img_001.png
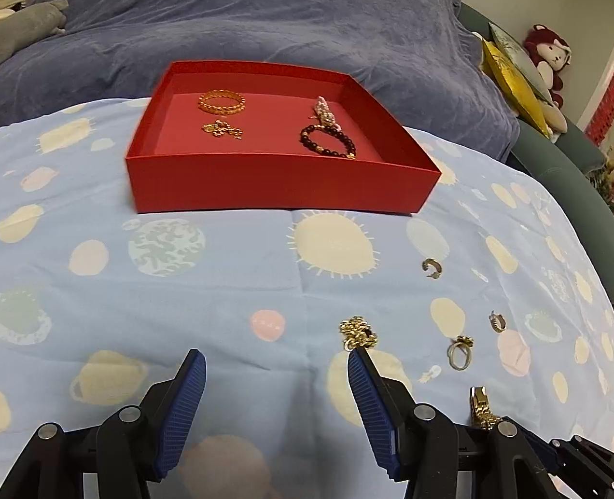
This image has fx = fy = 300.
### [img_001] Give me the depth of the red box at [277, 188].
About 21.0 cm

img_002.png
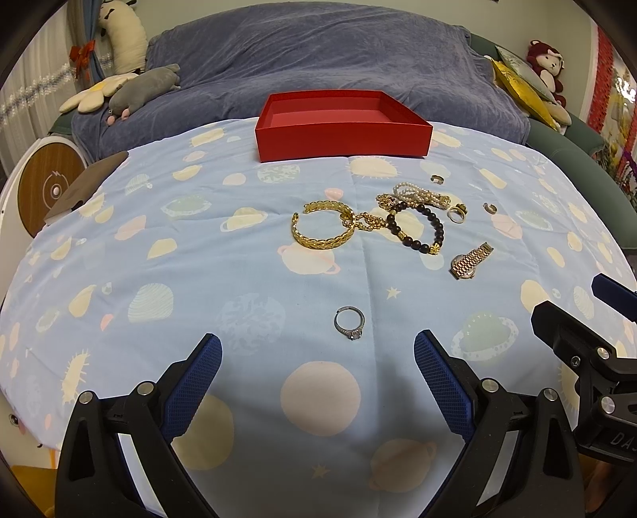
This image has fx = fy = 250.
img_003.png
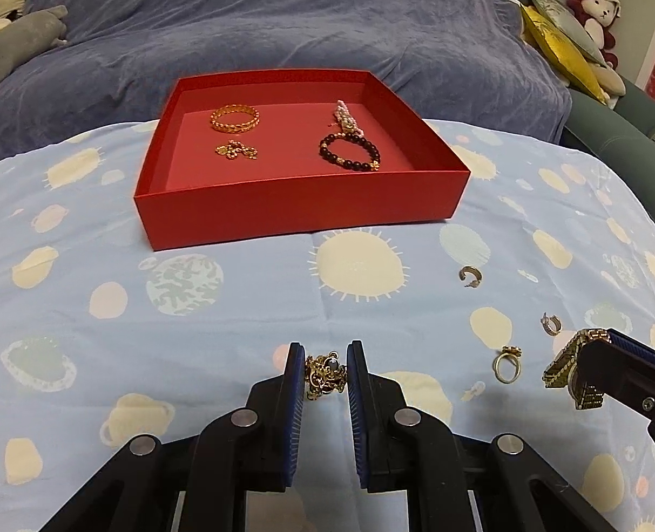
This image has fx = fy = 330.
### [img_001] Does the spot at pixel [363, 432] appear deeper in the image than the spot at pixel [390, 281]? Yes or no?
No

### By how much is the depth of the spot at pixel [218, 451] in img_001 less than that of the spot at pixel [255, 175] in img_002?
16.7 cm

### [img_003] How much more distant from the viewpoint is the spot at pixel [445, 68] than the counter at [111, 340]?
About 59.4 cm

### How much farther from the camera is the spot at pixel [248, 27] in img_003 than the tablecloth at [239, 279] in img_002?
51.6 cm

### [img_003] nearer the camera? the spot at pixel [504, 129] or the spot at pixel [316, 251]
The spot at pixel [316, 251]

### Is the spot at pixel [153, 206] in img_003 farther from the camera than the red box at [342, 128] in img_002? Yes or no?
No

